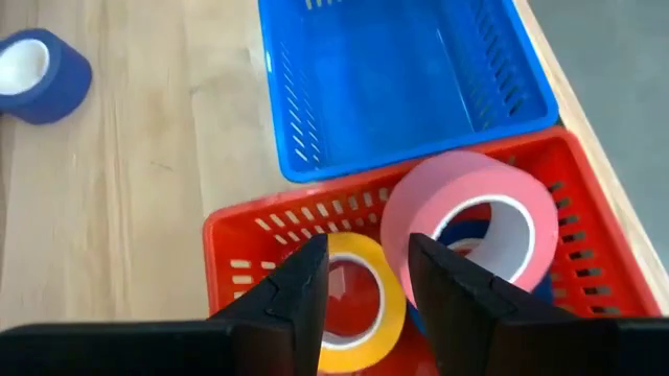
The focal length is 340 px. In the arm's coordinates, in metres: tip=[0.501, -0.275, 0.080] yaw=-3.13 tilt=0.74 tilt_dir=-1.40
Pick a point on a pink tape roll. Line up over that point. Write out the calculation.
Pink tape roll: at (459, 204)
Where the gripper would land: (379, 265)
Gap right in the picture ≈ 0.032 m
Gap up in the picture ≈ 0.018 m
Picture right, in the arm's axes = (cos(yaw), sin(yaw)) = (cos(-3.13), sin(-3.13)) = (-1.000, -0.012)
Picture up, in the arm's axes = (-sin(yaw), cos(yaw)) = (0.012, -1.000)
Move = gap right × picture right + gap up × picture up = 0.032 × (-1.000, -0.012) + 0.018 × (0.012, -1.000) = (-0.032, -0.018) m
Goal = tip + move = (0.501, -0.275) + (-0.032, -0.018) = (0.469, -0.293) m
Length of the move = √((-0.032)² + (-0.018)²) = 0.037 m
Lined up already (within 0.02 m)? 0.037 ≥ 0.02, so no
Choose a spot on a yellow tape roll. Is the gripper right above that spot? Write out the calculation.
Yellow tape roll: at (365, 312)
Where the gripper would land: (379, 265)
Gap right in the picture ≈ -0.009 m
Gap up in the picture ≈ -0.020 m
Picture right, in the arm's axes = (cos(yaw), sin(yaw)) = (cos(-3.13), sin(-3.13)) = (-1.000, -0.012)
Picture up, in the arm's axes = (-sin(yaw), cos(yaw)) = (0.012, -1.000)
Move = gap right × picture right + gap up × picture up = -0.009 × (-1.000, -0.012) + (-0.020) × (0.012, -1.000) = (0.009, 0.020) m
Goal = tip + move = (0.501, -0.275) + (0.009, 0.020) = (0.510, -0.255) m
Length of the move = √(0.009² + 0.020²) = 0.022 m
Lined up (within 0.02 m)? 0.022 ≥ 0.02, so no
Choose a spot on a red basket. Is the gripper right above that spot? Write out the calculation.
Red basket: at (235, 235)
Where the gripper would land: (379, 265)
Gap right in the picture ≈ -0.062 m
Gap up in the picture ≈ 0.012 m
Picture right, in the arm's axes = (cos(yaw), sin(yaw)) = (cos(-3.13), sin(-3.13)) = (-1.000, -0.012)
Picture up, in the arm's axes = (-sin(yaw), cos(yaw)) = (0.012, -1.000)
Move = gap right × picture right + gap up × picture up = -0.062 × (-1.000, -0.012) + 0.012 × (0.012, -1.000) = (0.062, -0.011) m
Goal = tip + move = (0.501, -0.275) + (0.062, -0.011) = (0.563, -0.286) m
Length of the move = √(0.062² + (-0.011)²) = 0.063 m
Lined up (within 0.02 m)? 0.063 ≥ 0.02, so no
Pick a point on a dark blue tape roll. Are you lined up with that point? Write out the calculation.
Dark blue tape roll: at (38, 72)
Where the gripper would land: (379, 265)
Gap right in the picture ≈ -0.225 m
Gap up in the picture ≈ 0.133 m
Picture right, in the arm's axes = (cos(yaw), sin(yaw)) = (cos(-3.13), sin(-3.13)) = (-1.000, -0.012)
Picture up, in the arm's axes = (-sin(yaw), cos(yaw)) = (0.012, -1.000)
Move = gap right × picture right + gap up × picture up = -0.225 × (-1.000, -0.012) + 0.133 × (0.012, -1.000) = (0.227, -0.130) m
Goal = tip + move = (0.501, -0.275) + (0.227, -0.130) = (0.728, -0.405) m
Length of the move = √(0.227² + (-0.130)²) = 0.262 m
Lined up (within 0.02 m)? 0.262 ≥ 0.02, so no
